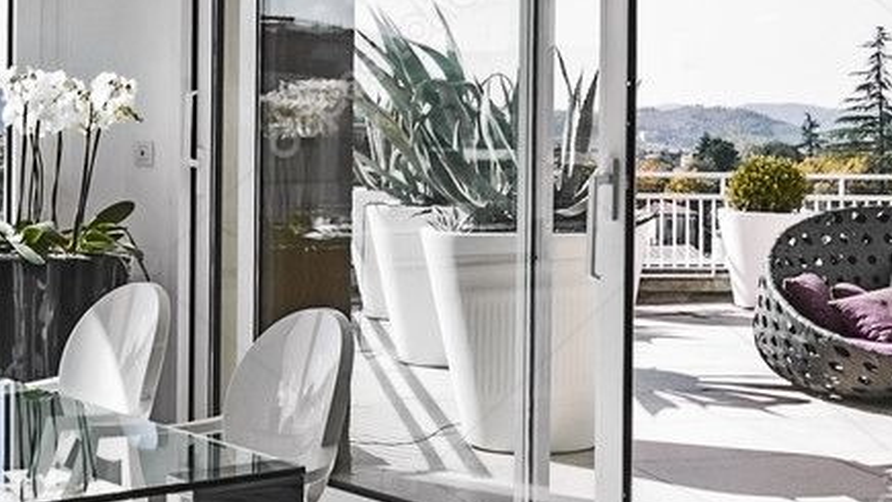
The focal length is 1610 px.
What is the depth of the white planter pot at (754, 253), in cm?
357.0
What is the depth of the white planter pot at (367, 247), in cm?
464.5
